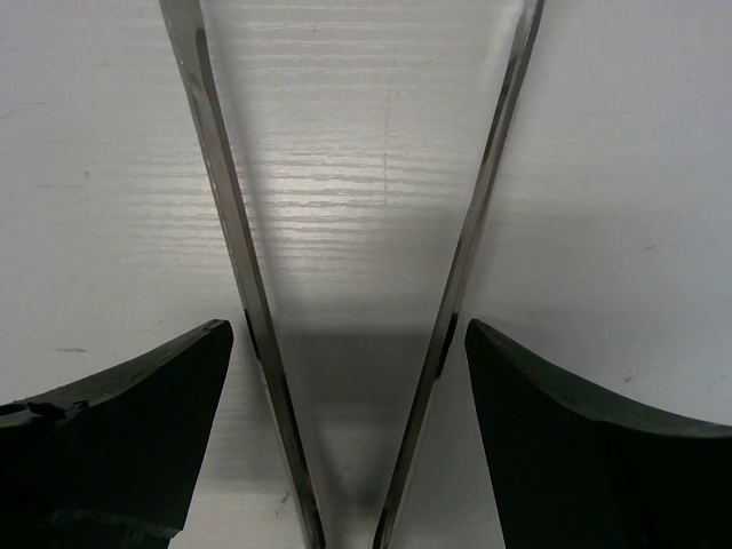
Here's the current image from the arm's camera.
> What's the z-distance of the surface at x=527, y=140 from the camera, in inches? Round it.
6 inches
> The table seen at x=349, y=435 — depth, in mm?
165 millimetres
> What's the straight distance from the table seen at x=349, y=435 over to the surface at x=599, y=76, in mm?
151 millimetres
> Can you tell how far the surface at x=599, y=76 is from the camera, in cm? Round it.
15 centimetres
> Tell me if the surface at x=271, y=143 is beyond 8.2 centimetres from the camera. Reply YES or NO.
YES
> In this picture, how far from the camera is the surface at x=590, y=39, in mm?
145 millimetres
